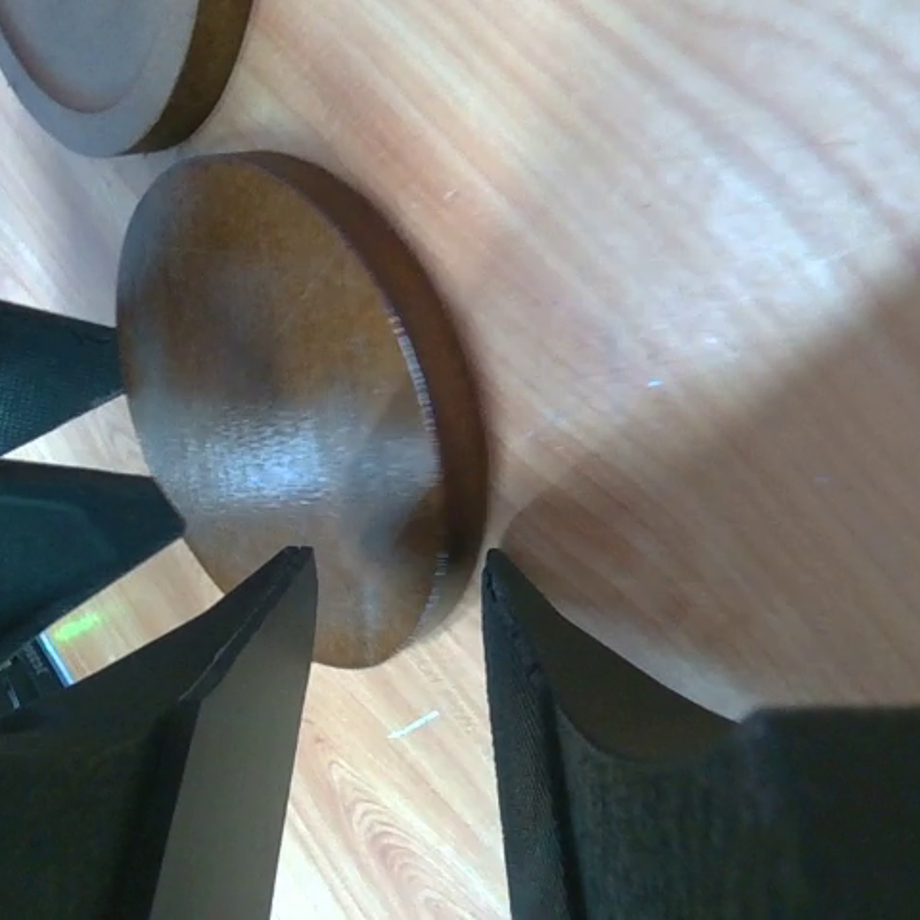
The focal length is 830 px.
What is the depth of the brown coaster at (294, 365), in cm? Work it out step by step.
True span ≈ 10.1 cm
Edge pixels: (184, 162), (419, 632)
Span in the image = √((419 − 184)² + (632 − 162)²) = 525 px
Depth = focal length × true span ÷ span in the image = 830 × 10.1 ÷ 525 = 16.0 cm
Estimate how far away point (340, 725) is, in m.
0.211
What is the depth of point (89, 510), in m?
0.138
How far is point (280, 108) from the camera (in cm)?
15.1
